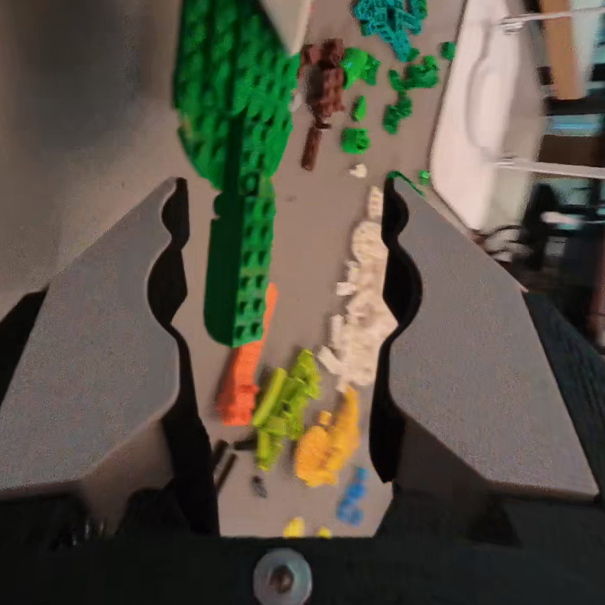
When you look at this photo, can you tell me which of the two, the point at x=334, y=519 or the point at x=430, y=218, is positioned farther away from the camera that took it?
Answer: The point at x=334, y=519
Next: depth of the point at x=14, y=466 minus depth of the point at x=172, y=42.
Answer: -12.4 cm
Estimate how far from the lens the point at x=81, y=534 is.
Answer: 6.8 cm
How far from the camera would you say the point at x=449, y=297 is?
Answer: 9.3 cm
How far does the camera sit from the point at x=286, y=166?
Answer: 26.6 cm
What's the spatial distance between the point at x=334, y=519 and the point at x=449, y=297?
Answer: 34.2 cm
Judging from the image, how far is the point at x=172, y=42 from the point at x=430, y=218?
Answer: 14.3 cm
